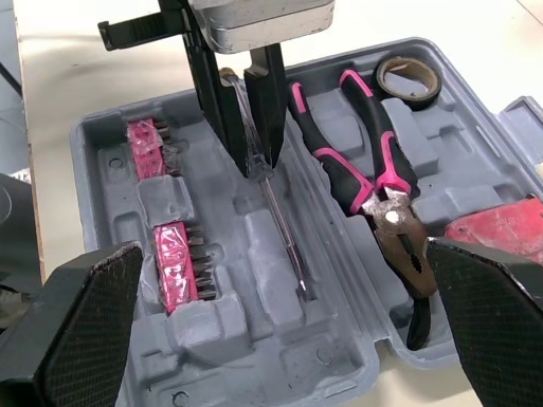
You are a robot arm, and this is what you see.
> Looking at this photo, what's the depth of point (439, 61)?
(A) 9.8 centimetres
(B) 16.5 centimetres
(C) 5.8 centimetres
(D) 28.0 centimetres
(D)
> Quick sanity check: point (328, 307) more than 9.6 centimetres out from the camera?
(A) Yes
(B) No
(A)
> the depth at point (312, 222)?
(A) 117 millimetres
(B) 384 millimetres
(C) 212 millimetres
(C)
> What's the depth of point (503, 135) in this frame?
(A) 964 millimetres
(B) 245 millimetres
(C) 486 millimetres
(B)
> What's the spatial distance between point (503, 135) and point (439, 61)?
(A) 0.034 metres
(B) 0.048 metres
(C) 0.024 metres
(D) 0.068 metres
(D)
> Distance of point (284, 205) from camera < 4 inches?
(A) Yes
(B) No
(B)
